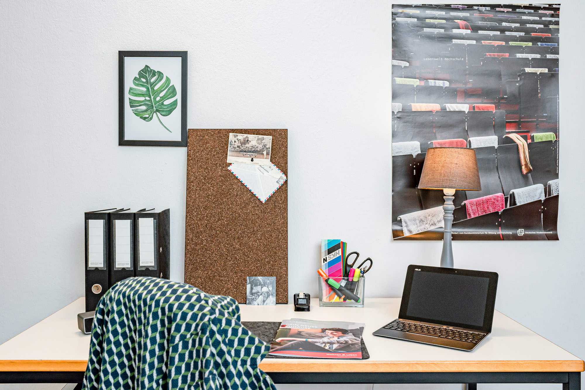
How far is the pin on cork board at pixel (232, 219) away from the lever arch file at pixel (96, 256), in m? Leave out the unit.
0.44

width of the laptop at pixel (444, 307), in m? Leave out the unit.
0.24

What is the maximum extent of the lever arch file at pixel (96, 256), in m? Leave out the unit.
0.30

Any idea how wide the lever arch file at pixel (96, 256) is, in m? Leave out the unit.
0.07

